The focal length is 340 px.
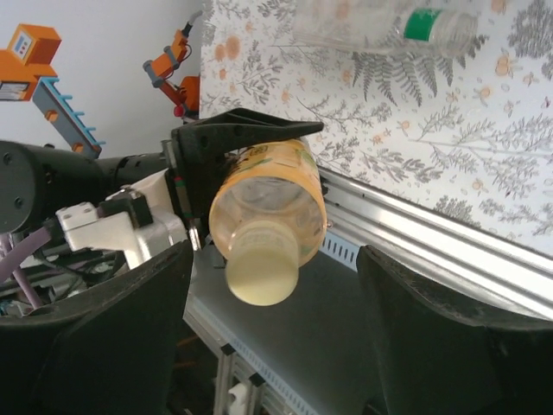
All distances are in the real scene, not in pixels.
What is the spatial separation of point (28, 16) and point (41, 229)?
559 millimetres

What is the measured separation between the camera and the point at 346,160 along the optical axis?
0.48 m

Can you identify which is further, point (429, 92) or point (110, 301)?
point (429, 92)

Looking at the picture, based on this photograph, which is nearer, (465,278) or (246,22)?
(465,278)

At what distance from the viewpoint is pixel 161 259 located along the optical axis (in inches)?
4.64

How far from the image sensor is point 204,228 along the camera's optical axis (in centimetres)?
23.9

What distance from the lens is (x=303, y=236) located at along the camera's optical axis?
6.93 inches

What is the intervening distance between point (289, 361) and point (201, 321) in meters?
0.34

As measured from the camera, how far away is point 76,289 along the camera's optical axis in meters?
0.67

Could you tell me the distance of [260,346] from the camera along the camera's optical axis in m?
0.74

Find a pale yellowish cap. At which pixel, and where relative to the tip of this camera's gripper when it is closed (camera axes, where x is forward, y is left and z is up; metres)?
(263, 275), offset (-0.014, 0.004, -0.008)

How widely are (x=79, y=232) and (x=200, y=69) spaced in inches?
24.05

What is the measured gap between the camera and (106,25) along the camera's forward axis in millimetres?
607

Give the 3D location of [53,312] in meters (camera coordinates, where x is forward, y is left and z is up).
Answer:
(0.070, 0.047, -0.022)

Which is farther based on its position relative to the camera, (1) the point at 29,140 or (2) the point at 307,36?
(1) the point at 29,140

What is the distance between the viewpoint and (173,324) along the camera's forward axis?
0.12 meters

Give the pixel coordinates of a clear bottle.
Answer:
[363,26]

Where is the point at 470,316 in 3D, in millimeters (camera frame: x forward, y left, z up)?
(70, -40, -23)

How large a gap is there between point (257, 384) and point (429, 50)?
718 mm
